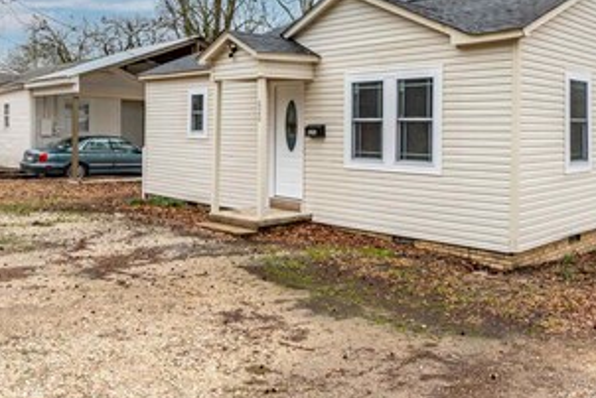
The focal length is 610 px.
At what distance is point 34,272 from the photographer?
770cm

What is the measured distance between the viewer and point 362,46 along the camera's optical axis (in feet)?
30.0

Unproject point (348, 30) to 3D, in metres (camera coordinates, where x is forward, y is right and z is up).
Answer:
(9.35, 0.80, 2.65)

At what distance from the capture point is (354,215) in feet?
31.2

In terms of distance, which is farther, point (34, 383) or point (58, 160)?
point (58, 160)

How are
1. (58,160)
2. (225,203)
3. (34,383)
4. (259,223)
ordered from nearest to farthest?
(34,383)
(259,223)
(225,203)
(58,160)

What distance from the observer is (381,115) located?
8944 mm

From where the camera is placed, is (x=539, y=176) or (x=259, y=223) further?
(x=259, y=223)

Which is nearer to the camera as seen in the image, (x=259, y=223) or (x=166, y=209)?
(x=259, y=223)

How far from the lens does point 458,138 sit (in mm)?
7924

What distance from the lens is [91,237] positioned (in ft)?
33.1

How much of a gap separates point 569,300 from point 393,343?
2438 mm

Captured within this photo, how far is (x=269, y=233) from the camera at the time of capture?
1002cm

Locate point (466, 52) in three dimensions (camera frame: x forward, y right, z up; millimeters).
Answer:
(7770, 2247, 1951)

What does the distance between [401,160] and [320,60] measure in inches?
93.2

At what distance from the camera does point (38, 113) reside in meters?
22.2

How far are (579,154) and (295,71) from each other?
460cm

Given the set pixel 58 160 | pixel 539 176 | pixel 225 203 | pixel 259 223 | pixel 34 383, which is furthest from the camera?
pixel 58 160

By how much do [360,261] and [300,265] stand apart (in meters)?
0.78

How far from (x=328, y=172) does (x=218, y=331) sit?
15.8 feet

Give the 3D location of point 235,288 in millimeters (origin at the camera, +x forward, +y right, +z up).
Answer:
(6916, -634, -939)

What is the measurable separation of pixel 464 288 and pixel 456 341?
1.77 metres

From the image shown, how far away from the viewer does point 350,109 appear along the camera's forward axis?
9.39m
